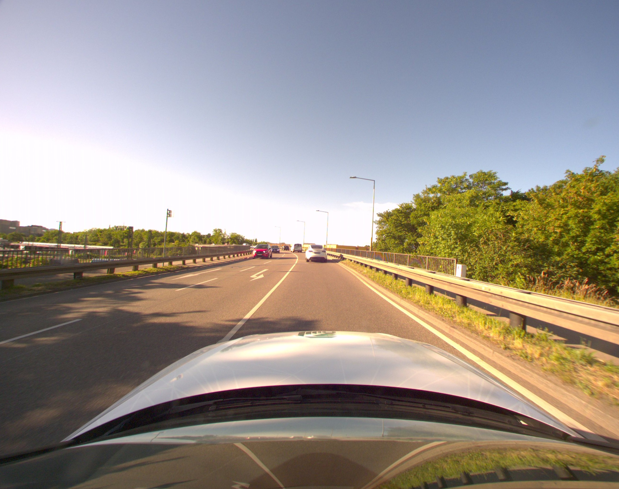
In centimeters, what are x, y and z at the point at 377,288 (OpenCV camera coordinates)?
(222, 155, 803)

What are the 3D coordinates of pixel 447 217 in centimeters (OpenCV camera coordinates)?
(612, -116, 1064)

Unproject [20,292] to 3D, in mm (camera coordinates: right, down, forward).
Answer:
(-8761, 1452, 6915)

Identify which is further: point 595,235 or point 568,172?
point 568,172

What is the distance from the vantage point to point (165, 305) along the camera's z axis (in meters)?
5.83

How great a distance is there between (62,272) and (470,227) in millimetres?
16025

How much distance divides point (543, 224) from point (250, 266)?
52.8 ft

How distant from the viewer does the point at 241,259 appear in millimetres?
23147

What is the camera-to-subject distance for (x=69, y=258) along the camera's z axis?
11.2m

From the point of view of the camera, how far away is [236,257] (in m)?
25.6

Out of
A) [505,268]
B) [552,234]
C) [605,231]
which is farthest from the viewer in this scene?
[552,234]

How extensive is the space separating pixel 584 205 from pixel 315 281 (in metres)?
12.0

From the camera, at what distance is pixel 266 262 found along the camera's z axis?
2043cm

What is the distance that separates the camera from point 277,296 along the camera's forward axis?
706 cm

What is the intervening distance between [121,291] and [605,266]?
17213 mm

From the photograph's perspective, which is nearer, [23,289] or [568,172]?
[23,289]

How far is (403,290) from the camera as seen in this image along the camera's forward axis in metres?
6.71

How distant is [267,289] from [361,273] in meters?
5.53

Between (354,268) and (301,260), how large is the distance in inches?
398

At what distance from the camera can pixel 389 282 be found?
8245 millimetres

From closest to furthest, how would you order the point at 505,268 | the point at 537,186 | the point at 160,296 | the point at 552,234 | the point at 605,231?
1. the point at 160,296
2. the point at 505,268
3. the point at 605,231
4. the point at 552,234
5. the point at 537,186

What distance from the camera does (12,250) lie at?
9.03m

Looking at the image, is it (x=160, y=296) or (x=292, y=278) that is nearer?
(x=160, y=296)
